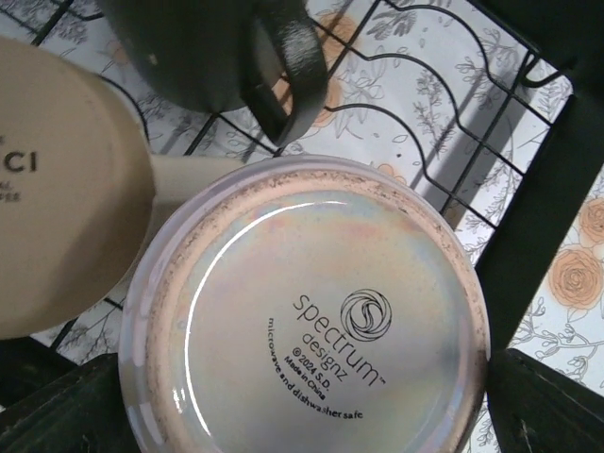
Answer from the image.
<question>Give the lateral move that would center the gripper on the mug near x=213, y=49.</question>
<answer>3.4 centimeters left</answer>
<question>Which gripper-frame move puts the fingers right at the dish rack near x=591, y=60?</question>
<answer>15.4 centimeters right, 6.0 centimeters up, 16.7 centimeters forward</answer>
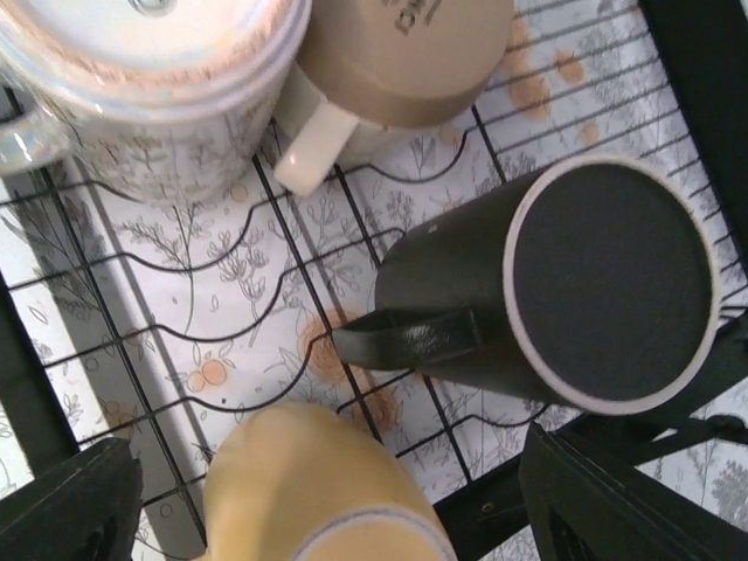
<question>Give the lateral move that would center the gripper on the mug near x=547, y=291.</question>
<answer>6.1 centimeters right</answer>
